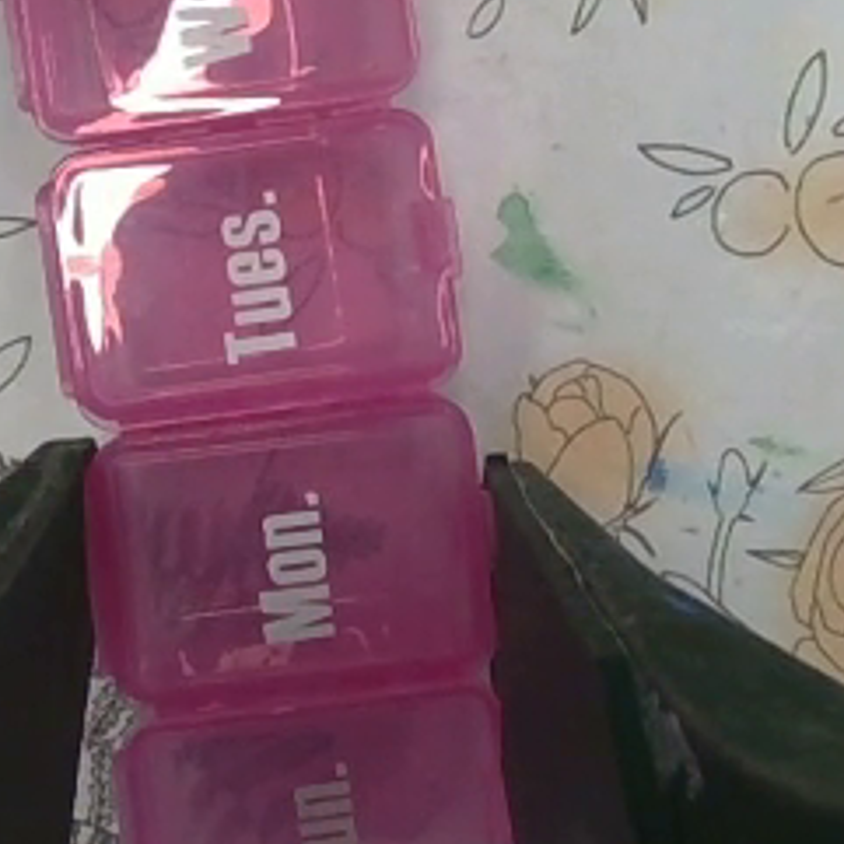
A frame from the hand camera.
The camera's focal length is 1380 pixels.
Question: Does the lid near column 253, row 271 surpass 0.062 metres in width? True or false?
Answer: false

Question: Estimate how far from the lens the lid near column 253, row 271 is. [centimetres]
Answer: roughly 13.3 centimetres

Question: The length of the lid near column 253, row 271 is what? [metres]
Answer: roughly 0.039 metres

